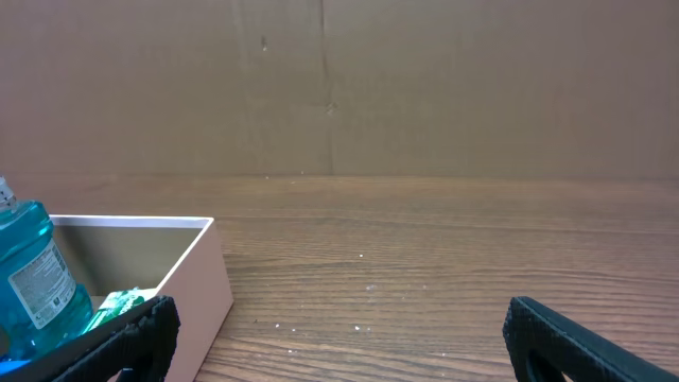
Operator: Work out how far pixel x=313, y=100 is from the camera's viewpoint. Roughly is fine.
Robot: Roughly 58 cm.
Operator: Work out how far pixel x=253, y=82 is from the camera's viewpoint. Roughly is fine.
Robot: Roughly 58 cm.
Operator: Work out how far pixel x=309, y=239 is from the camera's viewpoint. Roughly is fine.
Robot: Roughly 46 cm.
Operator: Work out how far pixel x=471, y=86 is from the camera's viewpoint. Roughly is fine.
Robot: Roughly 53 cm.
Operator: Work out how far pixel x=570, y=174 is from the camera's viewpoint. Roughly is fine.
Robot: Roughly 57 cm.
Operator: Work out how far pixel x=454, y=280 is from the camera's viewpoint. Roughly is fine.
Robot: Roughly 37 cm.
